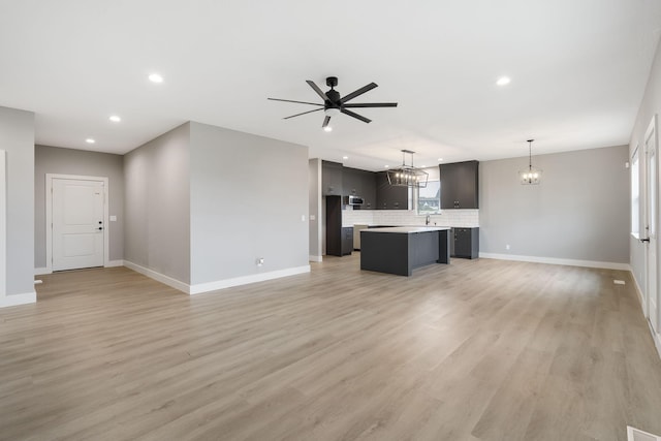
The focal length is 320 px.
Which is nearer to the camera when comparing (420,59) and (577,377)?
(577,377)

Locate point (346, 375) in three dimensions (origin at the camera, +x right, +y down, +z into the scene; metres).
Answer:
(0.12, 1.20, 2.45)

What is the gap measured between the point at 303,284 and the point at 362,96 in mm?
3276

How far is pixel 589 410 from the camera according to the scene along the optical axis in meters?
2.01

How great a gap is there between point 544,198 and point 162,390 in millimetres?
8802

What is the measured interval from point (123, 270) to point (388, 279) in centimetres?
593

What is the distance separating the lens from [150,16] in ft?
7.86

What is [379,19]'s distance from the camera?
244 cm

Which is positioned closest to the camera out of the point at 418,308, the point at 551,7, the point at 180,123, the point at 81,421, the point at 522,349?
the point at 81,421

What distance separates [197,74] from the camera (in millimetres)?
3398

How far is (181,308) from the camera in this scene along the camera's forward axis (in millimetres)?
4242

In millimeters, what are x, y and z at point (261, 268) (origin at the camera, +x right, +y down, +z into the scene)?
(-1293, 895, 5965)

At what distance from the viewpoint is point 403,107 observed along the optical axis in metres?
4.44

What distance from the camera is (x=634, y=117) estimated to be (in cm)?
490

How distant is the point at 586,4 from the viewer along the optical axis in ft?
7.49

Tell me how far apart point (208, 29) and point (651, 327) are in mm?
5202

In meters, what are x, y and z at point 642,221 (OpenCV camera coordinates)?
(4.20, 0.01, 4.26)

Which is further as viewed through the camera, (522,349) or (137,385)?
(522,349)

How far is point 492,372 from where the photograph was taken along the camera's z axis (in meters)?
2.49

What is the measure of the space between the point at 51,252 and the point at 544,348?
8974 mm

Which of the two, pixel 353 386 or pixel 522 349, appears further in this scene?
pixel 522 349

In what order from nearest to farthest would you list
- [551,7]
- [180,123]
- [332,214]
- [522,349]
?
[551,7] → [522,349] → [180,123] → [332,214]

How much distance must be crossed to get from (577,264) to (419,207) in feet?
14.3
